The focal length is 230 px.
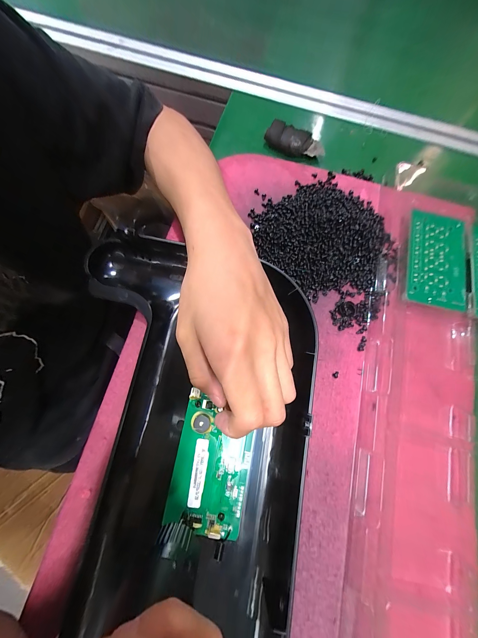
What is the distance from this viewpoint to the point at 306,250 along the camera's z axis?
23.3 centimetres

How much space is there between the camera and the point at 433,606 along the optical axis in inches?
7.15

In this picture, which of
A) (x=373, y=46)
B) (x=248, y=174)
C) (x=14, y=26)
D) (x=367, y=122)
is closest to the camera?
(x=14, y=26)

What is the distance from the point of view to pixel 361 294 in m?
0.241

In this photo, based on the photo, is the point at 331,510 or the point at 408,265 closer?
the point at 331,510

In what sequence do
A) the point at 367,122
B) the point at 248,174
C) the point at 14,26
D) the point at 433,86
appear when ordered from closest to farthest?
the point at 14,26, the point at 248,174, the point at 367,122, the point at 433,86

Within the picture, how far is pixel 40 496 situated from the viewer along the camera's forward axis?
0.447 meters

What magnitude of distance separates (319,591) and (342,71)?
0.788 metres

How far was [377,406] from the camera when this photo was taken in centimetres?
21.7

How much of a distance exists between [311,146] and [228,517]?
0.381m

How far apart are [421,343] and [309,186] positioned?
20.3cm

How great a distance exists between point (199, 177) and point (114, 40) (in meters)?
0.337

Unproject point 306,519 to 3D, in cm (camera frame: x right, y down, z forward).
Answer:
(5.7, 16.7, 19.5)

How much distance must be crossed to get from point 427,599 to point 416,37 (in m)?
0.813

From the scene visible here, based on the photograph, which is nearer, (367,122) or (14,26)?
(14,26)

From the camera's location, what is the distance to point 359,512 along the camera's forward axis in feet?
0.642

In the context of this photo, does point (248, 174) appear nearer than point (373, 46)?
Yes

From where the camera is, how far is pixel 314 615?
0.593ft

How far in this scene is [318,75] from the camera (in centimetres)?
49.7

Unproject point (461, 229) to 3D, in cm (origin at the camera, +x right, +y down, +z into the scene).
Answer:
(23.4, -9.5, 24.7)

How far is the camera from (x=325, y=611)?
0.596 feet

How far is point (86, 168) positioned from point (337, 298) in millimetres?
283

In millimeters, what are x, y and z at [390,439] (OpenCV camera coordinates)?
(137, 109, 212)
